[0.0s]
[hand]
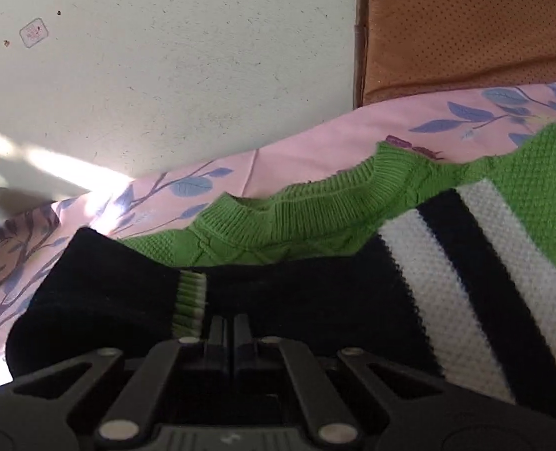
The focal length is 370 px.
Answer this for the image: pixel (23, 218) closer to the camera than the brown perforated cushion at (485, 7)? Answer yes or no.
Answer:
no
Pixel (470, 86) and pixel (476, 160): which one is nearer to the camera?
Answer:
pixel (476, 160)
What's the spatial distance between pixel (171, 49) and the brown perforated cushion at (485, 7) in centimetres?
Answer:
29.3
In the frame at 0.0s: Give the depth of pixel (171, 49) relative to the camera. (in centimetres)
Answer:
30.6
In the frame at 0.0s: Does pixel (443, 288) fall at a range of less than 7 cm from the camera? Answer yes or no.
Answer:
no
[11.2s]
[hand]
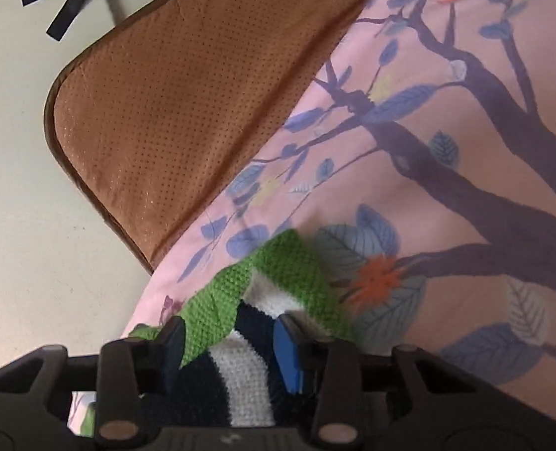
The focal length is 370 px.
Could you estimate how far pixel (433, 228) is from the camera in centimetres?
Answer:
13.8
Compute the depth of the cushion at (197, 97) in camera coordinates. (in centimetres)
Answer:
32.1
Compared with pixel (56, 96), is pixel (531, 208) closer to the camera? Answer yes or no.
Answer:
yes
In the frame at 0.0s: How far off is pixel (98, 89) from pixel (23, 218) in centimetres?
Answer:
22.8
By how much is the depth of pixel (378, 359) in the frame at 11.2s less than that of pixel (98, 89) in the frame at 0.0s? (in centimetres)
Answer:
23.8
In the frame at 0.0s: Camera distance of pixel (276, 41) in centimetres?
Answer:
30.4
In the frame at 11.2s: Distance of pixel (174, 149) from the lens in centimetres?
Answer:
32.9
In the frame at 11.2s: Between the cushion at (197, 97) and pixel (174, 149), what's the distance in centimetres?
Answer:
5.3
